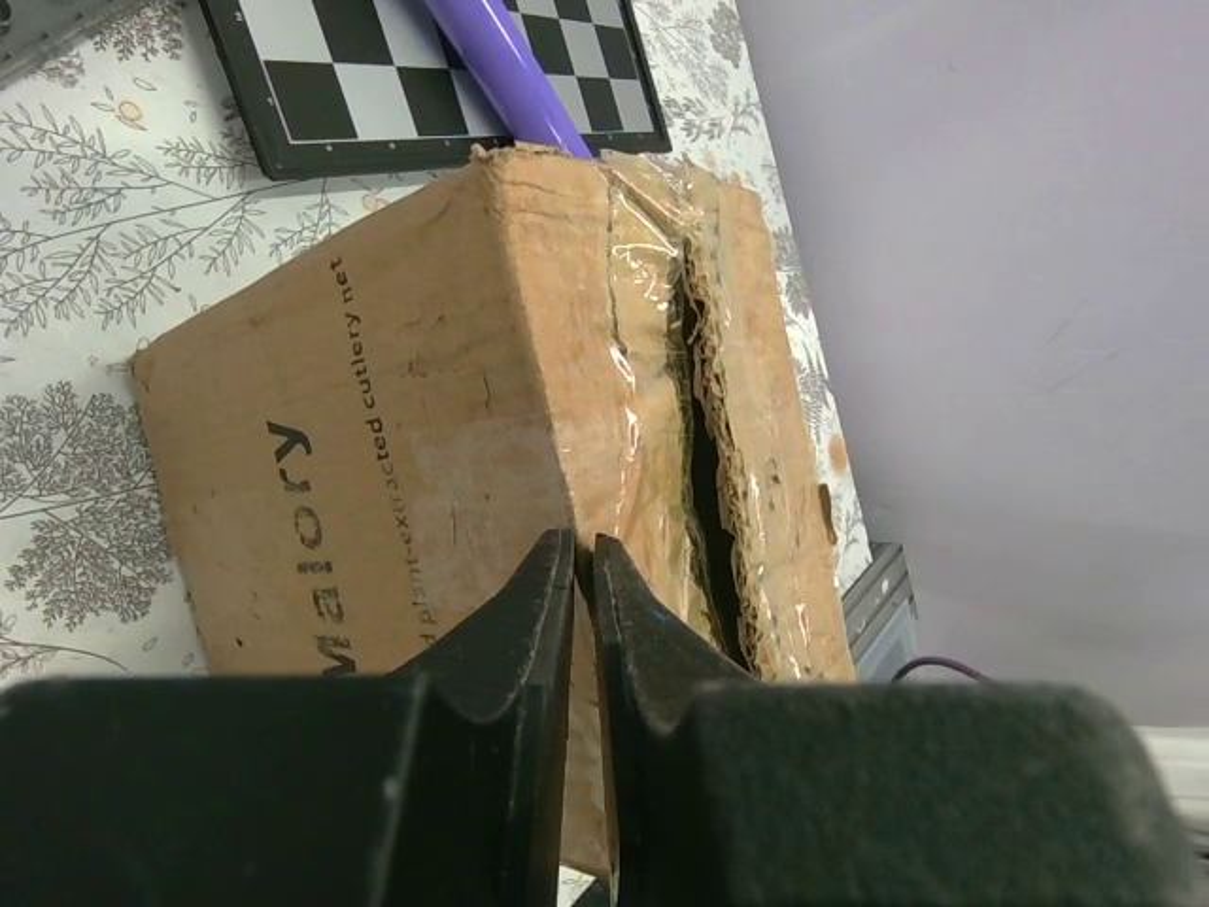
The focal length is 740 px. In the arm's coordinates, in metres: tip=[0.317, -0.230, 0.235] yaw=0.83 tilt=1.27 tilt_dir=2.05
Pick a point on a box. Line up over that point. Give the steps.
Box: at (463, 378)
Where the gripper would land: (410, 567)
Offset right in the image ≈ -0.020 m (as if seen from straight overhead; perspective puts the point's pixel right of the landing spot)
Offset up in the image ≈ 0.035 m
Image right, in the arm's axes = (cos(yaw), sin(yaw)) = (cos(0.83), sin(0.83)) = (0.675, 0.738)
Image up, in the arm's axes = (-sin(yaw), cos(yaw)) = (-0.738, 0.675)
Move = offset right * image right + offset up * image up = -0.020 * (0.675, 0.738) + 0.035 * (-0.738, 0.675) = (-0.039, 0.009) m
Goal = tip + move = (0.317, -0.230) + (-0.039, 0.009) = (0.278, -0.221) m
Length of the move = sqrt((-0.039)^2 + 0.009^2) = 0.040 m
Lined up already (within 0.02 m)? 0.040 >= 0.02, so no
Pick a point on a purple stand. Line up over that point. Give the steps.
Purple stand: at (480, 29)
Where the gripper would land: (410, 567)
Offset right in the image ≈ 0.080 m
Offset up in the image ≈ 0.279 m
Image right, in the arm's axes = (cos(yaw), sin(yaw)) = (cos(0.83), sin(0.83)) = (0.675, 0.738)
Image up, in the arm's axes = (-sin(yaw), cos(yaw)) = (-0.738, 0.675)
Move = offset right * image right + offset up * image up = 0.080 * (0.675, 0.738) + 0.279 * (-0.738, 0.675) = (-0.152, 0.247) m
Goal = tip + move = (0.317, -0.230) + (-0.152, 0.247) = (0.165, 0.017) m
Length of the move = sqrt((-0.152)^2 + 0.247^2) = 0.290 m
Lined up already (within 0.02 m)? 0.290 >= 0.02, so no
